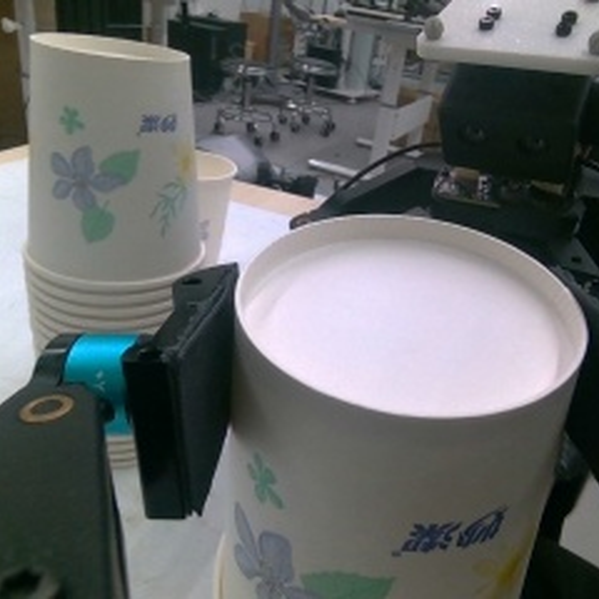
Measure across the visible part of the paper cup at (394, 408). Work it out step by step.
Actual span ≈ 4.6 cm
Edges: (233, 408), (567, 408)
Span in the image = 567 - 233 = 334 px
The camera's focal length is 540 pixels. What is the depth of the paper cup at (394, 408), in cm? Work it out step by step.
Distance = focal length · actual span / span in the image = 540 · 4.6 / 334 = 7.4 cm
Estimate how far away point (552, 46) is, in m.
0.14
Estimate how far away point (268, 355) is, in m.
0.07
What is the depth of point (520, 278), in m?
0.09
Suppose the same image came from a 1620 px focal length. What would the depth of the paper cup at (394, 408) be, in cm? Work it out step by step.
Distance = focal length · actual span / span in the image = 1620 · 4.6 / 334 = 22.3 cm
